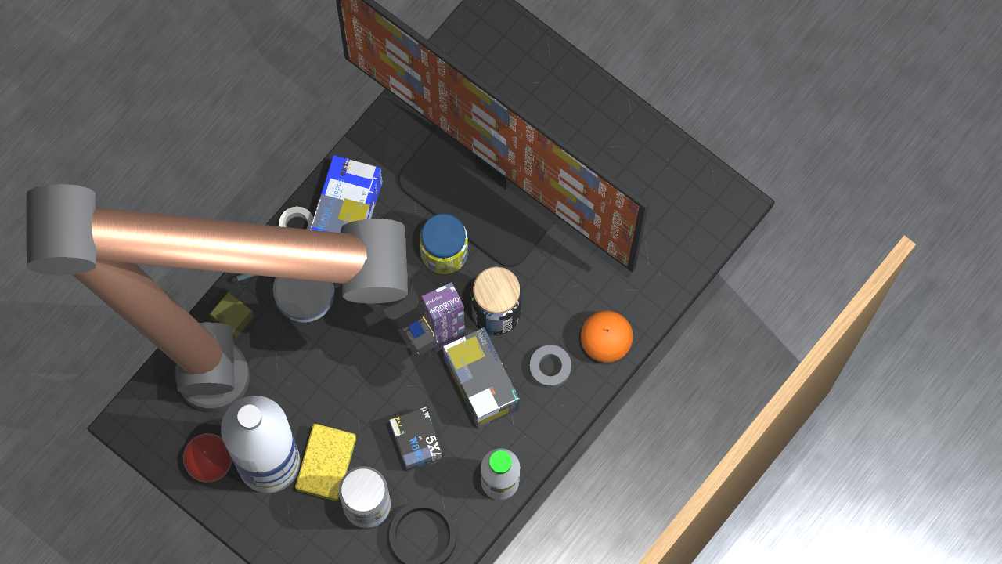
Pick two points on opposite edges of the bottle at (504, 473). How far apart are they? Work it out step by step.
Real size ~ 5.2 cm
Opposite edges: (481, 473), (519, 473)
Apparent size = 519 - 481 = 38 px
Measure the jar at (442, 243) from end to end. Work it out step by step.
Real size ~ 6.5 cm
Opposite edges: (419, 243), (466, 243)
Apparent size = 466 - 419 = 47 px
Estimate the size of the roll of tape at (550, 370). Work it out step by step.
Real size ~ 6.1 cm
Opposite edges: (550, 345), (550, 388)
Apparent size = 388 - 345 = 43 px
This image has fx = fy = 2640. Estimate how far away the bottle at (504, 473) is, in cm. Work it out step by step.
Distance = focal length * real size / apparent size = 2640 * 5.2 / 38 = 361.3 cm
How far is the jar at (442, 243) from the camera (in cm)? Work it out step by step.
Distance = focal length * real size / apparent size = 2640 * 6.5 / 47 = 365.1 cm
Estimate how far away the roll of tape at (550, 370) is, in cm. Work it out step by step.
Distance = focal length * real size / apparent size = 2640 * 6.1 / 43 = 374.5 cm
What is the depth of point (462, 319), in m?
3.60
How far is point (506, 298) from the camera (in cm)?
360.3
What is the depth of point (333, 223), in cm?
369.0
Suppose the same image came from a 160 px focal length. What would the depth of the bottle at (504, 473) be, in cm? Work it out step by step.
Distance = focal length * real size / apparent size = 160 * 5.2 / 38 = 21.9 cm
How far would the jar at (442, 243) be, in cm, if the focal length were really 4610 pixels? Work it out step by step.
Distance = focal length * real size / apparent size = 4610 * 6.5 / 47 = 637.6 cm
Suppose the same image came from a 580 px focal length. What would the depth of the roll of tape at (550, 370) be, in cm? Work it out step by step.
Distance = focal length * real size / apparent size = 580 * 6.1 / 43 = 82.3 cm
